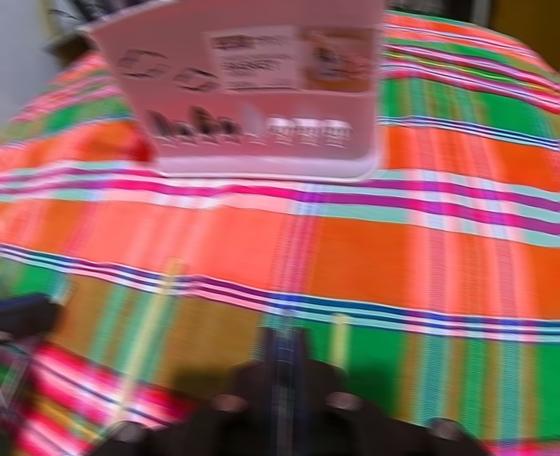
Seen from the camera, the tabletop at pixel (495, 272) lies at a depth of thirteen centimetres.
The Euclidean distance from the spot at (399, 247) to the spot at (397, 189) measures four centimetres.
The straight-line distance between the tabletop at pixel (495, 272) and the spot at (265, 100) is fourteen centimetres.
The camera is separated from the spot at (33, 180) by twenty-three centimetres.
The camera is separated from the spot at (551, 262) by twelve centimetres.
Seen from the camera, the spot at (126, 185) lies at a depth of twenty centimetres.
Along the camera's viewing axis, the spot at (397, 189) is sixteen centimetres out.
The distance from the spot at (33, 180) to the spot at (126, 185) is thirteen centimetres.
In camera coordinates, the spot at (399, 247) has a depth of fourteen centimetres.
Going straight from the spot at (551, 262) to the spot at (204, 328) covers seventeen centimetres.
